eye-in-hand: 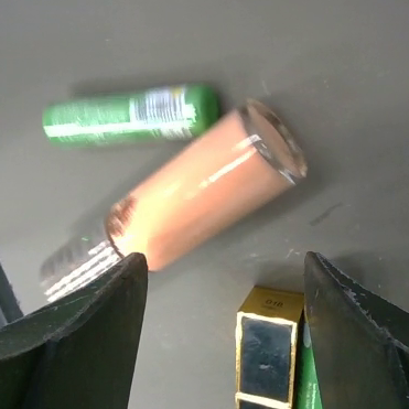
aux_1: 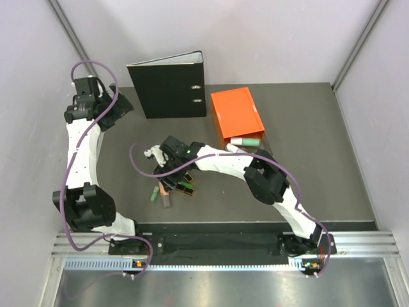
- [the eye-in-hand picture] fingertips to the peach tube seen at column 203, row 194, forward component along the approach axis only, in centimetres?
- 1.5 centimeters.
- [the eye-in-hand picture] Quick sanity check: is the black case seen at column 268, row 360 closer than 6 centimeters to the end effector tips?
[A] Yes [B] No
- [A] Yes
